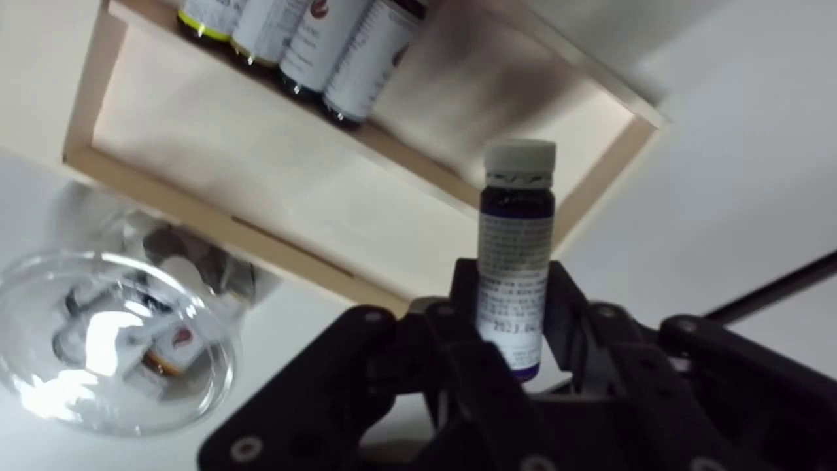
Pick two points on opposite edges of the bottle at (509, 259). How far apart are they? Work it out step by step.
Real span ≈ 2.4 cm
Opposite edges: (477, 258), (550, 262)
Span in the image = √((550 - 477)² + (262 - 258)²) = 73 px
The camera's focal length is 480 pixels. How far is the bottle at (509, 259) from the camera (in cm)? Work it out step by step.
Depth = focal length · real span / span in the image = 480 · 2.4 / 73 = 15.8 cm
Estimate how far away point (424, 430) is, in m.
0.380
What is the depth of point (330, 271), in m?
0.299
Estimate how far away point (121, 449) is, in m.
0.375
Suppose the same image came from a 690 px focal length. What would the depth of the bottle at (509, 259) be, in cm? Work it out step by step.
Depth = focal length · real span / span in the image = 690 · 2.4 / 73 = 22.7 cm
